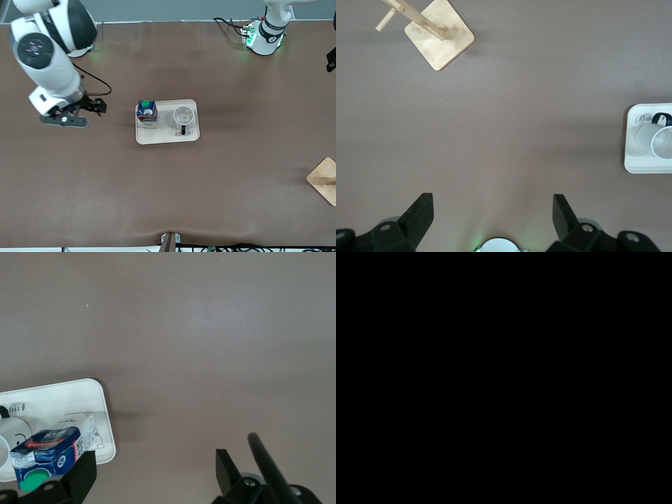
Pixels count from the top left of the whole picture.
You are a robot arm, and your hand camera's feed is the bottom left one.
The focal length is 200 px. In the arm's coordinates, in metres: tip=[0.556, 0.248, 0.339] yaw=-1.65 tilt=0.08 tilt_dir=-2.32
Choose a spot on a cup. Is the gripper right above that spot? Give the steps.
Cup: at (10, 436)
Where the gripper would land: (154, 380)
Error right in the image ≈ -0.302 m
Error up in the image ≈ -0.097 m
Image right, in the arm's axes = (cos(yaw), sin(yaw)) = (cos(-1.65), sin(-1.65)) = (-0.079, -0.997)
Image up, in the arm's axes = (-sin(yaw), cos(yaw)) = (0.997, -0.079)
Move = error right × image right + error up × image up = -0.302 × (-0.079, -0.997) + (-0.097) × (0.997, -0.079) = (-0.073, 0.309) m
Goal = tip + move = (0.556, 0.248) + (-0.073, 0.309) = (0.483, 0.557) m
Distance to move = √((-0.073)² + 0.309²) = 0.318 m
Lined up (within 0.02 m)? 0.318 ≥ 0.02, so no
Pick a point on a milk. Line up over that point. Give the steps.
Milk: at (44, 454)
Where the gripper would land: (154, 380)
Error right in the image ≈ -0.167 m
Error up in the image ≈ -0.071 m
Image right, in the arm's axes = (cos(yaw), sin(yaw)) = (cos(-1.65), sin(-1.65)) = (-0.079, -0.997)
Image up, in the arm's axes = (-sin(yaw), cos(yaw)) = (0.997, -0.079)
Move = error right × image right + error up × image up = -0.167 × (-0.079, -0.997) + (-0.071) × (0.997, -0.079) = (-0.058, 0.172) m
Goal = tip + move = (0.556, 0.248) + (-0.058, 0.172) = (0.498, 0.420) m
Distance to move = √((-0.058)² + 0.172²) = 0.182 m
Lined up before the move (within 0.02 m)? 0.182 ≥ 0.02, so no
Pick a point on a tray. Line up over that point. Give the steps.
Tray: at (100, 409)
Where the gripper would land: (154, 380)
Error right in the image ≈ -0.133 m
Error up in the image ≈ -0.066 m
Image right, in the arm's axes = (cos(yaw), sin(yaw)) = (cos(-1.65), sin(-1.65)) = (-0.079, -0.997)
Image up, in the arm's axes = (-sin(yaw), cos(yaw)) = (0.997, -0.079)
Move = error right × image right + error up × image up = -0.133 × (-0.079, -0.997) + (-0.066) × (0.997, -0.079) = (-0.055, 0.138) m
Goal = tip + move = (0.556, 0.248) + (-0.055, 0.138) = (0.501, 0.386) m
Distance to move = √((-0.055)² + 0.138²) = 0.149 m
Lined up before the move (within 0.02 m)? 0.149 ≥ 0.02, so no
